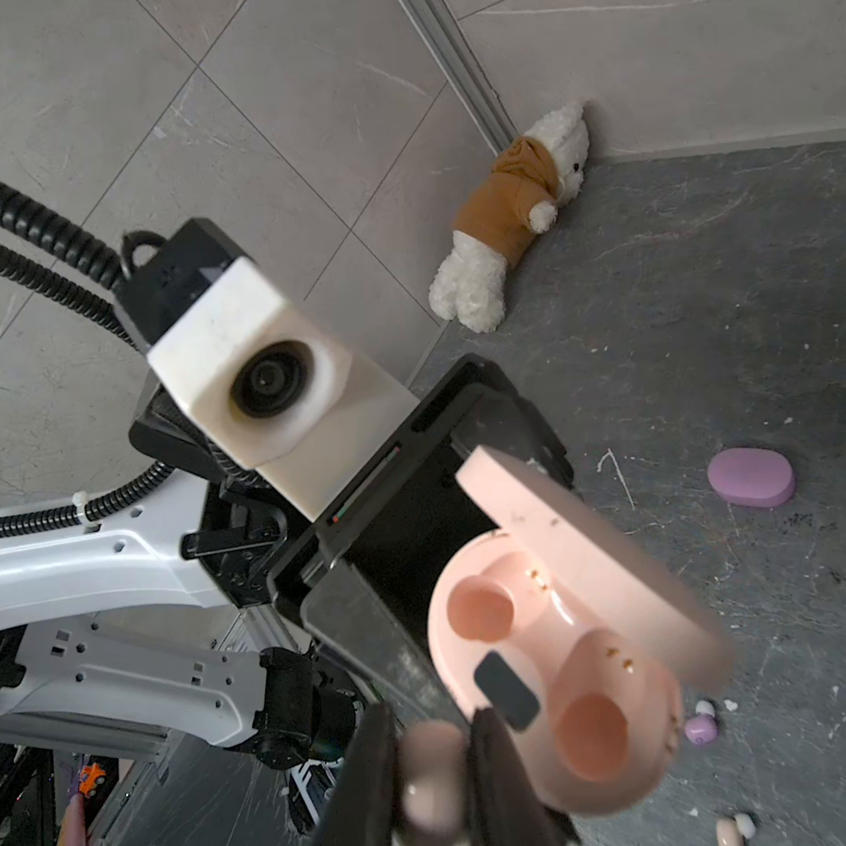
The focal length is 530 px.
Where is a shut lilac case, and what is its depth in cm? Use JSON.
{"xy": [750, 476], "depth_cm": 42.2}
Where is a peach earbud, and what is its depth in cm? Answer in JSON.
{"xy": [432, 769], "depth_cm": 8.2}
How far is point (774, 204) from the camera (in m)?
0.552
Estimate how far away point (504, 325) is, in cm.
73.1
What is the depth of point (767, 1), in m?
0.503
